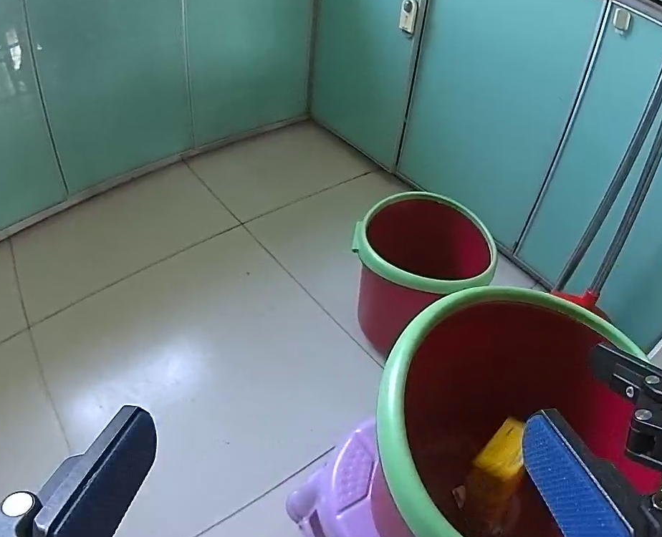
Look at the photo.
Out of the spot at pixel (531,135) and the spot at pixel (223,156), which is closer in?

spot at pixel (531,135)

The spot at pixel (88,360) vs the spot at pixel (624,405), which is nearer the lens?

spot at pixel (624,405)

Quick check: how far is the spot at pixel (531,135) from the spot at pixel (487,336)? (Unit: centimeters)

67.2

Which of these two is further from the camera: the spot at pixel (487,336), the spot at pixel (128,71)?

spot at pixel (128,71)

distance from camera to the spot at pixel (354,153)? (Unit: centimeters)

139.1

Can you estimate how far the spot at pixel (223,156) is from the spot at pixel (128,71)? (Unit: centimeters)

42.8

